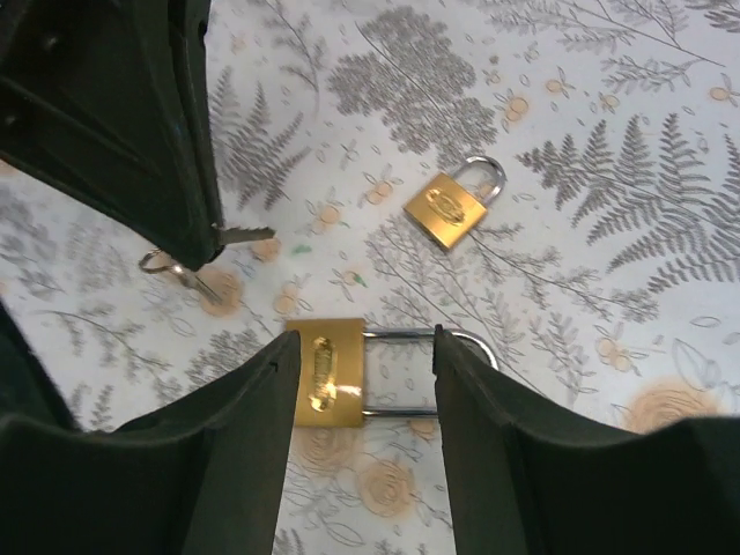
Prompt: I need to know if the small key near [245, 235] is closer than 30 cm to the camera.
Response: yes

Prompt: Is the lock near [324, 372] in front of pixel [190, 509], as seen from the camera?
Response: no

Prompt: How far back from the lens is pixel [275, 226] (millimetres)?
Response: 282 mm

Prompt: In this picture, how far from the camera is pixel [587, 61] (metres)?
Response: 0.272 m

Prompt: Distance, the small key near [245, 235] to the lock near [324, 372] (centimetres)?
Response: 9.2 cm

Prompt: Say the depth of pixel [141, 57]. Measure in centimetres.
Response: 13.0 cm

